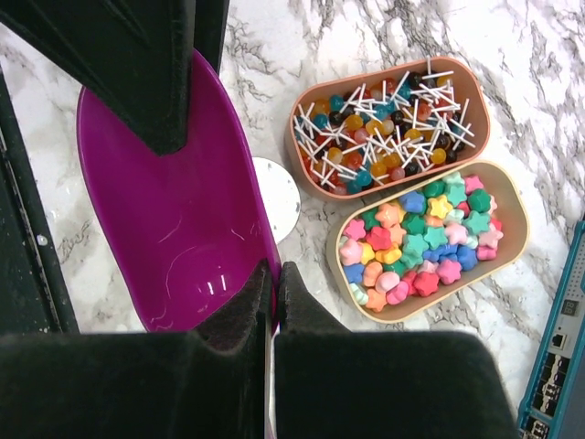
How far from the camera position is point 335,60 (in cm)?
35.8

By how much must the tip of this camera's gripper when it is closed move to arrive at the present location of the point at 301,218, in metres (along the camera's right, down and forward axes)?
(0.011, -0.023, 0.192)

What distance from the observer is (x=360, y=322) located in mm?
344

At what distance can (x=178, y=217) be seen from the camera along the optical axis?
0.139 meters

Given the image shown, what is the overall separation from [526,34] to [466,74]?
0.142 m

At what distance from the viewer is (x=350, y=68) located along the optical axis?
36.0 cm

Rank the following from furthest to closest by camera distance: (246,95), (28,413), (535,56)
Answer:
1. (535,56)
2. (246,95)
3. (28,413)

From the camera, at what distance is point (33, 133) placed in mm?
303

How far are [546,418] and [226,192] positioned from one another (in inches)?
15.39

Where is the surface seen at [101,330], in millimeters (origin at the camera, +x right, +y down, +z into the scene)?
(-165, 92, 302)

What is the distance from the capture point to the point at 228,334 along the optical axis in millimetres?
75

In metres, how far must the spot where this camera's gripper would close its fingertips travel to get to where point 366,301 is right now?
0.198

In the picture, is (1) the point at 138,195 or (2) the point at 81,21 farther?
(1) the point at 138,195

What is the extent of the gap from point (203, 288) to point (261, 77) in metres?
0.255

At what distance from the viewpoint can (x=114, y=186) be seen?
12.1 cm

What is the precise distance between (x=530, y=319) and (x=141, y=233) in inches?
15.96

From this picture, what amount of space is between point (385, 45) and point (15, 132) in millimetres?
356

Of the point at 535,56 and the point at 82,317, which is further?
the point at 535,56

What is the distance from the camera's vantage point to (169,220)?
0.453 ft

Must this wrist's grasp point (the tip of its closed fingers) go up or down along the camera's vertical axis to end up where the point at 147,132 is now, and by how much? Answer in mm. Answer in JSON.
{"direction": "up", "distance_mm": 48}

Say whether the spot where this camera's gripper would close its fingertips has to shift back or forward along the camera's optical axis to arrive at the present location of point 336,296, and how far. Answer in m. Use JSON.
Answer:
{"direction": "forward", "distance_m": 0.192}

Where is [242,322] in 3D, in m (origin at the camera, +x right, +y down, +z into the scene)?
(-0.012, 0.024, 0.084)

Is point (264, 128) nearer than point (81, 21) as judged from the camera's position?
No

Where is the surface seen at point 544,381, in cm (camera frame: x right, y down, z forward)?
(25.0, 16.1, 35.6)

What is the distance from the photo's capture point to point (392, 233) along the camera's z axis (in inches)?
13.08

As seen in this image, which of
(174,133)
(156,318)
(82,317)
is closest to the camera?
(174,133)

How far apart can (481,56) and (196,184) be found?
1.281ft
